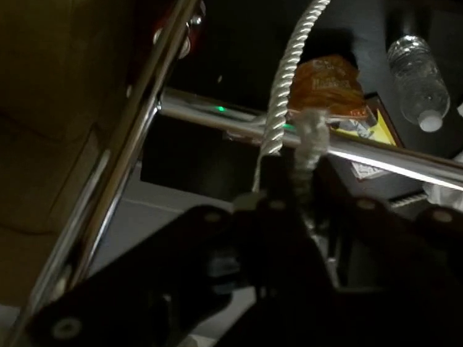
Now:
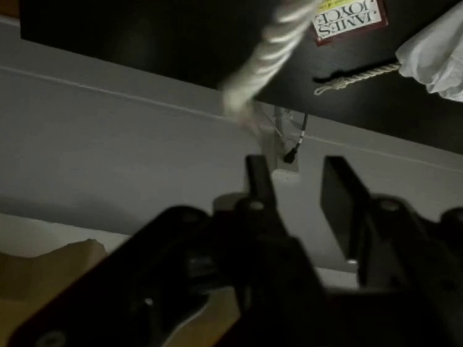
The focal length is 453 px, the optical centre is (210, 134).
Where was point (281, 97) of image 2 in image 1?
hidden
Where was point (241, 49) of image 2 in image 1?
hidden
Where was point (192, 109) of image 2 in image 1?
hidden
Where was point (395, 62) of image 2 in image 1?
[423, 192]
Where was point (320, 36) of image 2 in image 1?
[360, 175]
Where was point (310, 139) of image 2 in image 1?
hidden
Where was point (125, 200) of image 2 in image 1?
hidden
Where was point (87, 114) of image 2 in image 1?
hidden
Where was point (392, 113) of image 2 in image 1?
hidden
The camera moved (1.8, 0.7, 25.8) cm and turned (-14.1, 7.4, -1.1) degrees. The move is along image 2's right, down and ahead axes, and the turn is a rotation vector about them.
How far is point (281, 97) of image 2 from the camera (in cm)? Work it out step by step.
In image 1: hidden, so can't triangulate
Depth by eye ≈ 82.6 cm
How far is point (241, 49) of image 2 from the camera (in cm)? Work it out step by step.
In image 1: hidden, so can't triangulate
Depth by eye ≈ 73.5 cm
